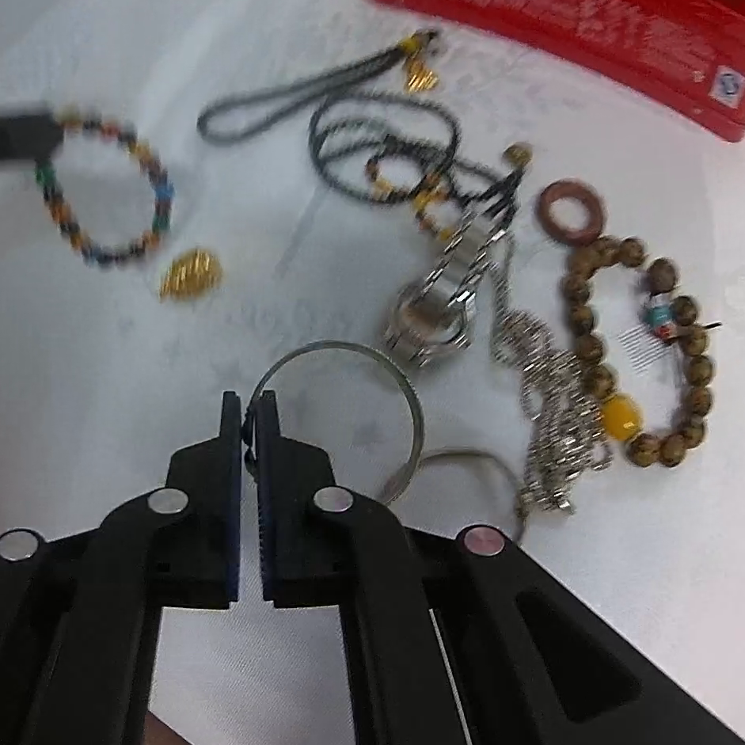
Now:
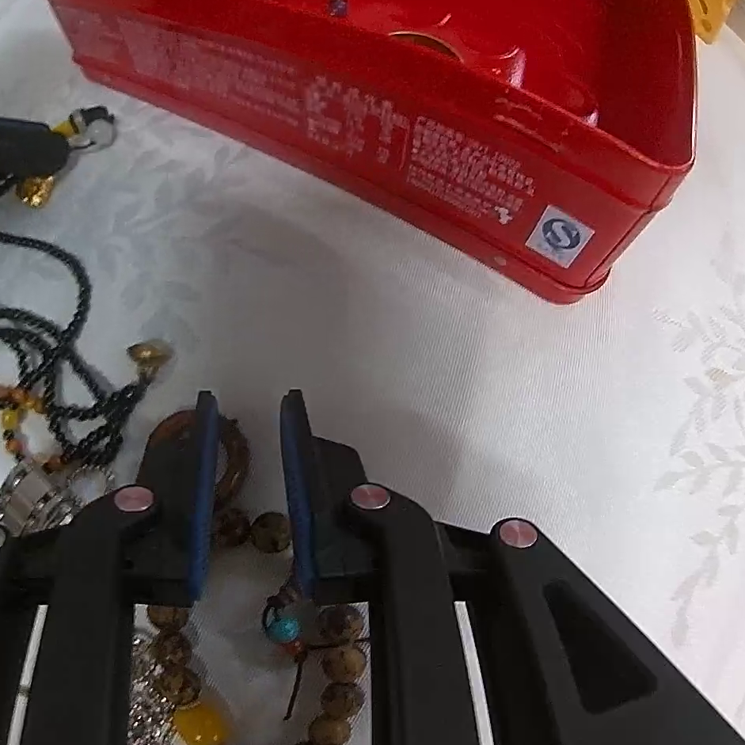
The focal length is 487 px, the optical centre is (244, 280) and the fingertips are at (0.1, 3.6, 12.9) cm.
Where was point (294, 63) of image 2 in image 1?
out of view
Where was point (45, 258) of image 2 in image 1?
[407, 107]
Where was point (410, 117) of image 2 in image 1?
[648, 15]
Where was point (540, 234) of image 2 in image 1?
[718, 86]
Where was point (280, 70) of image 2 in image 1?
out of view
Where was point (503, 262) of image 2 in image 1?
[699, 111]
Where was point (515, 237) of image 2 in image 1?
[705, 91]
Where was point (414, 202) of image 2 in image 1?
[648, 74]
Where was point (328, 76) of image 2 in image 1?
out of view
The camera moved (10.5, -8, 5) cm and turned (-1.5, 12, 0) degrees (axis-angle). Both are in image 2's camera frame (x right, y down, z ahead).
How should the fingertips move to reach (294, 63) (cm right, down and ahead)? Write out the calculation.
Same point in image 1: out of view, so can't triangulate
Depth by eye: about 12.6 cm
Right of the camera: about 1.4 cm
Down from the camera: about -6.1 cm
From the fingertips = (right, down, depth) - fingertips = (1.4, -6.1, 12.6) - (0.1, 3.6, 12.9) = (1.3, -9.7, -0.3) cm
If I closed now, would that point be between the fingertips? no
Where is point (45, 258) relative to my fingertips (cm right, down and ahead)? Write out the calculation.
Same point in image 1: (407, 107)
Lens distortion: too large to triangulate
Depth by eye: about 17.2 cm
Right of the camera: about -7.5 cm
Down from the camera: about -0.8 cm
From the fingertips = (right, down, depth) - fingertips = (-7.5, -0.8, 17.2) - (0.1, 3.6, 12.9) = (-7.6, -4.4, 4.3) cm
If I closed now, would that point be between the fingertips? no
